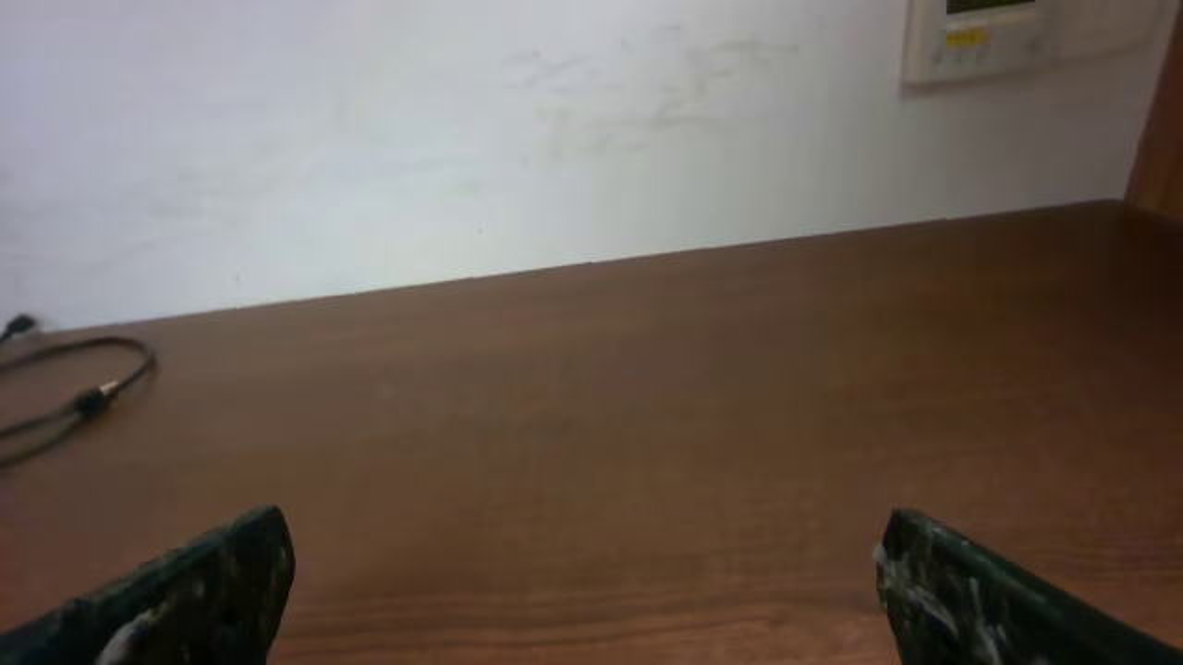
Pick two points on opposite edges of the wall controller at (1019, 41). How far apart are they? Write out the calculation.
Actual size ≈ 22.3 cm
Opposite edges: (906, 41), (1143, 41)
Size in the image = 1143 − 906 = 237 px
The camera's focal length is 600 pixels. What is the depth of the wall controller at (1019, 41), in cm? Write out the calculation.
Depth = focal length × actual size / size in the image = 600 × 22.3 / 237 = 56.5 cm
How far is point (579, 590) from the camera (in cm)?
28.8
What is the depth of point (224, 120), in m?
0.551
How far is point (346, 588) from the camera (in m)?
0.305
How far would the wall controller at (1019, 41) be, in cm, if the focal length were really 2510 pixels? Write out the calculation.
Depth = focal length × actual size / size in the image = 2510 × 22.3 / 237 = 236.2 cm
